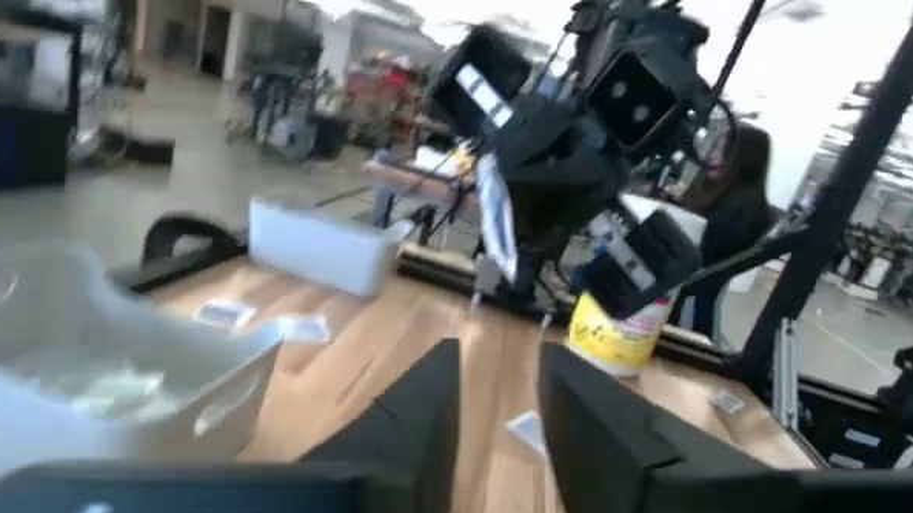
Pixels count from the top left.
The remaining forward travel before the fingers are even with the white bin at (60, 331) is 24 centimeters.
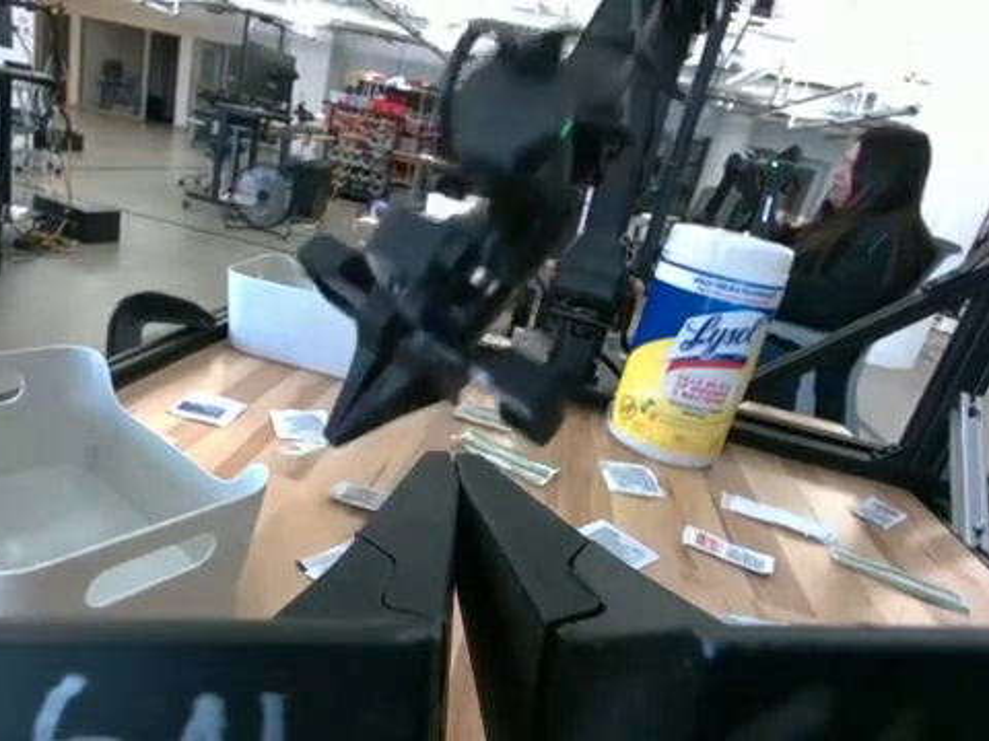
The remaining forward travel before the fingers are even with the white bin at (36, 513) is 23 centimeters.
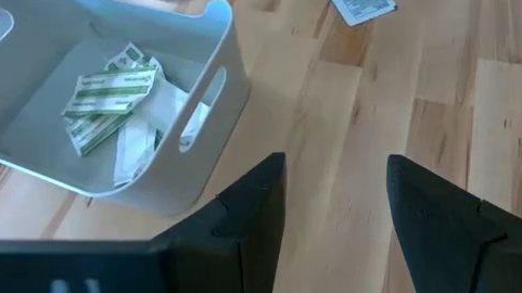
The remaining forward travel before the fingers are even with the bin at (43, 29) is 20 centimeters.
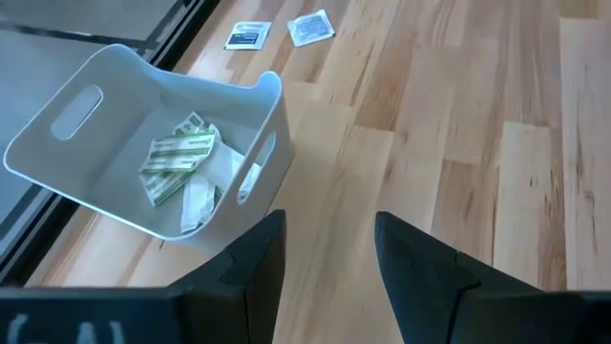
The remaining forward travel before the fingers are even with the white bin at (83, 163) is 18 centimeters.
